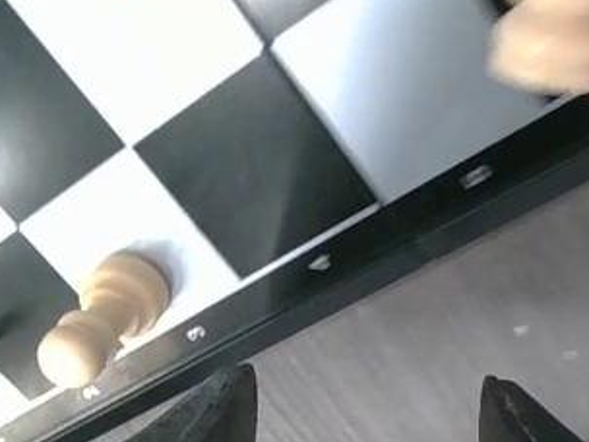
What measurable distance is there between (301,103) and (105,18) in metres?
0.035

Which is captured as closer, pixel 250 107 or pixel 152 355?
pixel 250 107

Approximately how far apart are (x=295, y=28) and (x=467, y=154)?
3.4 centimetres

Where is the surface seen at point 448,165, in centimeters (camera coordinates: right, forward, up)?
(2.6, 13.9, 0.9)

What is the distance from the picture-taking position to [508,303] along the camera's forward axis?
166 millimetres

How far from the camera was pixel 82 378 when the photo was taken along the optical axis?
146mm

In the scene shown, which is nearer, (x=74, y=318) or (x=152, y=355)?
(x=74, y=318)

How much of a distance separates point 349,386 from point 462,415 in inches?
1.02

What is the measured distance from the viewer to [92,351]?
0.146 meters

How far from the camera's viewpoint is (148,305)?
16.0 centimetres

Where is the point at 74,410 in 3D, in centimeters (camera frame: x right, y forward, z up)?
(-4.8, 18.8, -4.2)

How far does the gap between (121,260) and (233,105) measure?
0.128ft

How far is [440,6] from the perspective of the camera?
0.128 m

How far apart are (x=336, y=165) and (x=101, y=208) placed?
0.152 feet

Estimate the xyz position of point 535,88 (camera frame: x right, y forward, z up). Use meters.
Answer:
(0.038, 0.130, 0.021)

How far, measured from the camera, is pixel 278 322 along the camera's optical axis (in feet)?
0.536

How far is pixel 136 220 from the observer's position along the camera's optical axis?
0.160m

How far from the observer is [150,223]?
0.524 feet

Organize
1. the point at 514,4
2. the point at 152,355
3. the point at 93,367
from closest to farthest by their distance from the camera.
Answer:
the point at 514,4, the point at 93,367, the point at 152,355

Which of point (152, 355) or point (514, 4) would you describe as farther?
point (152, 355)

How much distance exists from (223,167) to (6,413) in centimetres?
8.6

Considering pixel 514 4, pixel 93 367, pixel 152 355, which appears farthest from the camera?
pixel 152 355

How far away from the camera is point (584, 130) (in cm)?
13.1
